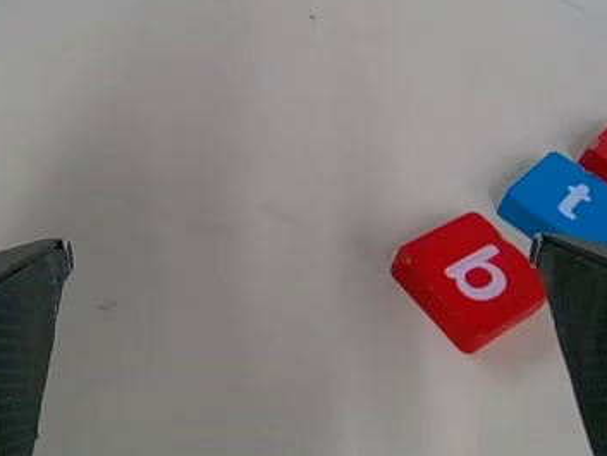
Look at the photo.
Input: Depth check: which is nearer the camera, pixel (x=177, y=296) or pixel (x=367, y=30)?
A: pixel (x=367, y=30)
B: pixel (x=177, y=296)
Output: B
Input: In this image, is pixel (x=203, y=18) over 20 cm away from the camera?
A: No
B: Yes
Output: B
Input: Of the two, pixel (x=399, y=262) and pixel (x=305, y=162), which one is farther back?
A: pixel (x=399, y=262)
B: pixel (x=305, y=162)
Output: B
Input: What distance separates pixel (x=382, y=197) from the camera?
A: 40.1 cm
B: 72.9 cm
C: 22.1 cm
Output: C
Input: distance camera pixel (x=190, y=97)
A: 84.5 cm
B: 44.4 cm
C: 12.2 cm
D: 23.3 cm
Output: D
